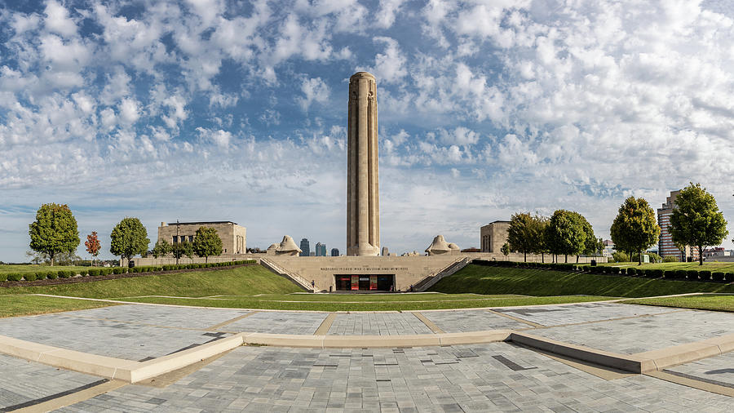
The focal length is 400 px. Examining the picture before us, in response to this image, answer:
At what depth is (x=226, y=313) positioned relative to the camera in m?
18.1

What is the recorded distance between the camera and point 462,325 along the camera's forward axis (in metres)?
14.5

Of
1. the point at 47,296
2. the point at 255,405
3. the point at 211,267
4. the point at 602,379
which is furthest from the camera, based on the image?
the point at 211,267

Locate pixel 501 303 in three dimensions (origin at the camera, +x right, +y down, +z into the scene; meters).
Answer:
(6.87, 4.95, 20.61)

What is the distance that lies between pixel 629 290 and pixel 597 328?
24009mm

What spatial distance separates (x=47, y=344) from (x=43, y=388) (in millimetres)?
4376

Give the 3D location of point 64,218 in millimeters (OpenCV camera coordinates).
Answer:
(-42146, 1645, 56000)

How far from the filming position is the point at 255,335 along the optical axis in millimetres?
12359

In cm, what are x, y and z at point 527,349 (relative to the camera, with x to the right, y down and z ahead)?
(454, 406, 1141)

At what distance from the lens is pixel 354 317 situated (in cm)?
1673

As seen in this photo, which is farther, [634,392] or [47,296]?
[47,296]

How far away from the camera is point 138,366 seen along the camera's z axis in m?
8.96

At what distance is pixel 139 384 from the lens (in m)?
8.62

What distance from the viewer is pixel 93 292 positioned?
32.0 meters

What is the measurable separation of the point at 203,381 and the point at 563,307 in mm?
16863

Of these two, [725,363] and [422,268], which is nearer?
[725,363]

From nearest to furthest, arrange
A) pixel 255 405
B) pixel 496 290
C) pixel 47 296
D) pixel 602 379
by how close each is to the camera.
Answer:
1. pixel 255 405
2. pixel 602 379
3. pixel 47 296
4. pixel 496 290

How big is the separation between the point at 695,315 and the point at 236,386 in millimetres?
18052

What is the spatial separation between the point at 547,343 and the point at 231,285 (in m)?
44.5

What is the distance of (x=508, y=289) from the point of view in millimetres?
46500

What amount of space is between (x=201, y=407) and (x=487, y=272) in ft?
183

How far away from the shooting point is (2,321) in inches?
632

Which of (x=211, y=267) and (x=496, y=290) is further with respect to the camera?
(x=211, y=267)
